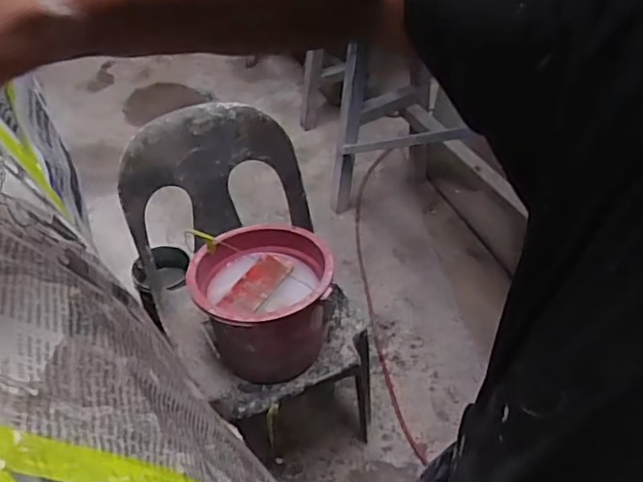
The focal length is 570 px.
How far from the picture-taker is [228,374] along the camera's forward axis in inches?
46.16

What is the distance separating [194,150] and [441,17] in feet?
3.218

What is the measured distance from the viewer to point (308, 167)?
233.3 cm

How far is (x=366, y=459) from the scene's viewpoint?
1.443 m

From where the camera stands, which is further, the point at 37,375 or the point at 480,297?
the point at 480,297

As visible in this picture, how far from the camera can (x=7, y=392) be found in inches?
8.91

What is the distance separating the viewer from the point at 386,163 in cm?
221.6

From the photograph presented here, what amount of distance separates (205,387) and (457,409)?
74.3 cm

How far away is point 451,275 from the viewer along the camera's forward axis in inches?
74.21

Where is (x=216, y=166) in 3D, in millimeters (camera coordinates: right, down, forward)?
(-230, -164, 1247)

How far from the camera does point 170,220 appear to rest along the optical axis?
2.098 metres

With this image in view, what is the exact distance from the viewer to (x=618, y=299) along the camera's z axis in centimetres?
26.8

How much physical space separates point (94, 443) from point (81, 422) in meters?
0.011

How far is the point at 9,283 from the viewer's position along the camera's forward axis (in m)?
0.269

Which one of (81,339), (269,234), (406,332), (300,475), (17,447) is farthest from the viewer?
(406,332)

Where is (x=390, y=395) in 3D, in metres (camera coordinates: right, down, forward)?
(0.189, 0.426, 1.569)

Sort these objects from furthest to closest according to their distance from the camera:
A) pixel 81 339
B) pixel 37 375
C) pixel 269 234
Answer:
1. pixel 269 234
2. pixel 81 339
3. pixel 37 375

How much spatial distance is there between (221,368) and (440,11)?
1.000 metres

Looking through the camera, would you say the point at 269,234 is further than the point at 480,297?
No

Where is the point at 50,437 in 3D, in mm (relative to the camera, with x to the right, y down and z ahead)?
(-109, 79, 230)

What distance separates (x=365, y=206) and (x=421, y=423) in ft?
2.808

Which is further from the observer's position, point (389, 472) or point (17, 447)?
point (389, 472)

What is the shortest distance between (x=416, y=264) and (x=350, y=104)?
574 mm
